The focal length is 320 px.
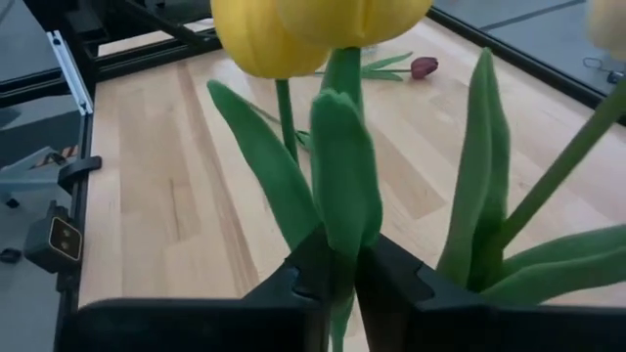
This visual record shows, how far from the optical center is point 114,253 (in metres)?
0.372

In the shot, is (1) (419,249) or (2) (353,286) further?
(1) (419,249)

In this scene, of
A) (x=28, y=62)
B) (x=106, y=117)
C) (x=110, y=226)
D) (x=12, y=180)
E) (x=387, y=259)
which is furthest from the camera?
(x=28, y=62)

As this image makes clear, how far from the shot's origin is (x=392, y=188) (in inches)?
15.86

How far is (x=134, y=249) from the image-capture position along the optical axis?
0.373m

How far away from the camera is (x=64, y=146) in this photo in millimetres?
1849

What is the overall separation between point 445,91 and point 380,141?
168 mm

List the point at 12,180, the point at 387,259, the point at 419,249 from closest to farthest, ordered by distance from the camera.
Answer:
the point at 387,259
the point at 419,249
the point at 12,180

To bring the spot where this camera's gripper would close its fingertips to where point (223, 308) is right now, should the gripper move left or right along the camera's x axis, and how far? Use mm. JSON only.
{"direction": "left", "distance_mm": 20}

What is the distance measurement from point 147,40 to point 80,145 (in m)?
0.342

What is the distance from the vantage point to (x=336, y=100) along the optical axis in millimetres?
74

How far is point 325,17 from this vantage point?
0.227ft

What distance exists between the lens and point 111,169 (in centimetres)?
46.9

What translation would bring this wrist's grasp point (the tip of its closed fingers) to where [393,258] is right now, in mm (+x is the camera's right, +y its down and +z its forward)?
(9, 1, -33)

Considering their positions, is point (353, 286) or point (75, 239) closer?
point (353, 286)

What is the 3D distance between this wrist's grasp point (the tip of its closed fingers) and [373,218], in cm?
2.4

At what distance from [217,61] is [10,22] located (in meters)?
4.149

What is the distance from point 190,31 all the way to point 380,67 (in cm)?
40.2

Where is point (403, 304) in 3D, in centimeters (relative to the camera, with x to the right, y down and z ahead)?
(1.8, 2.5, 6.2)

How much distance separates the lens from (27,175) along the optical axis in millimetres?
1569

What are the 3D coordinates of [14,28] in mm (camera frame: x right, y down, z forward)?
(-3001, -1493, 3138)

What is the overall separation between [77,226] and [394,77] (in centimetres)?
53.3

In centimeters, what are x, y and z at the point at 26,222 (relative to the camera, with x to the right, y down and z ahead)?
(-137.6, 21.2, 149.5)

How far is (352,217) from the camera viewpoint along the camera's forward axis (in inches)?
3.30

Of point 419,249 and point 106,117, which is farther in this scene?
point 106,117

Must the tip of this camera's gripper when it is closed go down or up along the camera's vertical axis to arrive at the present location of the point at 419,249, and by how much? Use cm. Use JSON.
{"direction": "down", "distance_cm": 6.0}

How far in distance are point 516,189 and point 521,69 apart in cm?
28.5
